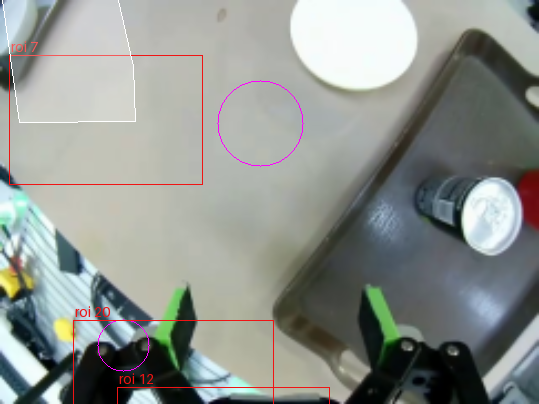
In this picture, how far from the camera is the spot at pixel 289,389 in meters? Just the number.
0.35
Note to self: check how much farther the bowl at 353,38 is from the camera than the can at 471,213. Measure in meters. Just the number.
0.06
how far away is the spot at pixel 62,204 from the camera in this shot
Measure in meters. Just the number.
0.36
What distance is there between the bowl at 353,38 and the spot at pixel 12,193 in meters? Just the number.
0.74
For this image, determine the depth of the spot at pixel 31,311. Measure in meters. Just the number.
0.57
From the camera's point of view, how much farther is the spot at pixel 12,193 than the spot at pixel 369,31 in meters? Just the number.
0.30
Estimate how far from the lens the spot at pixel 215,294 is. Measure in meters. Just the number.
0.34
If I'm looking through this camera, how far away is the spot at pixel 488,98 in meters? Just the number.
0.26
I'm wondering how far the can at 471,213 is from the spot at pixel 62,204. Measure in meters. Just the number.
0.47
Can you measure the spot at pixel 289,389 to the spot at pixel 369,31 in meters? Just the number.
0.41
